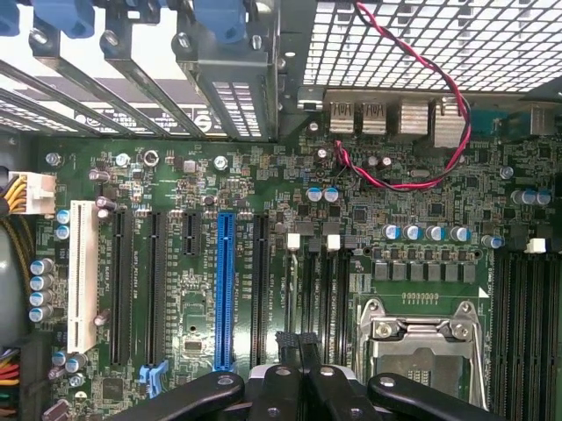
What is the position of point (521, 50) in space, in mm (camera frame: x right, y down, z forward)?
(90, -62, 128)

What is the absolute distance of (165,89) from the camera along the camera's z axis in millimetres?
126

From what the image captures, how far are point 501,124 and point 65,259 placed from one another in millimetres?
272

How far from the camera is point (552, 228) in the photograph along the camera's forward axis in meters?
0.210

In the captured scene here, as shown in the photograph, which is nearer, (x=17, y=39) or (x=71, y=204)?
(x=17, y=39)

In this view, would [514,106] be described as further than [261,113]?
Yes

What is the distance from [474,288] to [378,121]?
11.8cm

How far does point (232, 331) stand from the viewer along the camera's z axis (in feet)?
0.677

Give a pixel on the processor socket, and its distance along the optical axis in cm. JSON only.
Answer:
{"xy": [421, 351], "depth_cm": 20.7}

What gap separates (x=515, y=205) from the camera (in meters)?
0.210

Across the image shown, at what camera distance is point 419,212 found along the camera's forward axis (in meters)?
0.210

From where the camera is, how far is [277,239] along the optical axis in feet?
0.686

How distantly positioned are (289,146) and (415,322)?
0.427ft

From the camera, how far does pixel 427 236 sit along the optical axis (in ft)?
0.685

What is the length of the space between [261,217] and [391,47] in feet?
0.362

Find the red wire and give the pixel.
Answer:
[423, 61]

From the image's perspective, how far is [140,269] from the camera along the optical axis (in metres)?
0.209

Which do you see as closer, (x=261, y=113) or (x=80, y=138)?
(x=261, y=113)

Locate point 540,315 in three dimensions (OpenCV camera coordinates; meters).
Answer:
(0.159, 0.061, 0.208)
